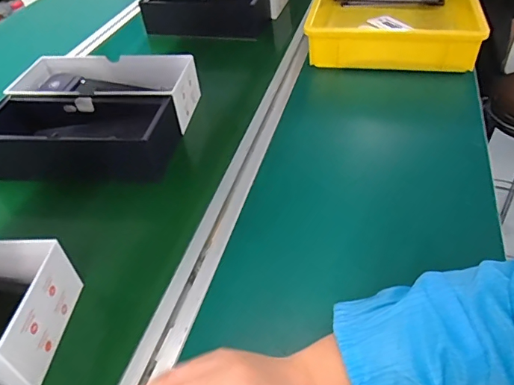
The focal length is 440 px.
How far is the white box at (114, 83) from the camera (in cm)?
70.3
